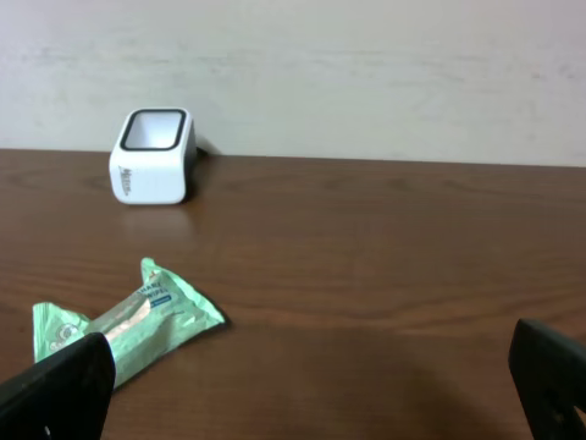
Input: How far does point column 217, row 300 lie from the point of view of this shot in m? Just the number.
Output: 0.343
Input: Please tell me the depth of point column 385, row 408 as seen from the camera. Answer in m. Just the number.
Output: 0.255
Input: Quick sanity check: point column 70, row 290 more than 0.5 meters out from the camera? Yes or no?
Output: No.
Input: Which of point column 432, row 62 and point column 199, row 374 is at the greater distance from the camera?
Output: point column 432, row 62
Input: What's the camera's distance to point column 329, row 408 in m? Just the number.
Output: 0.256
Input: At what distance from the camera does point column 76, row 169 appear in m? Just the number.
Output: 0.572
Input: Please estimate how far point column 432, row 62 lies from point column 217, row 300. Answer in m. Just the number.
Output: 0.416
